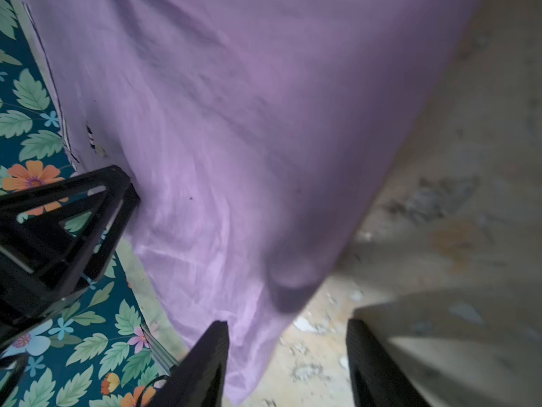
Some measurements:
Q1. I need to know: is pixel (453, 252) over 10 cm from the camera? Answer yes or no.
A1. no

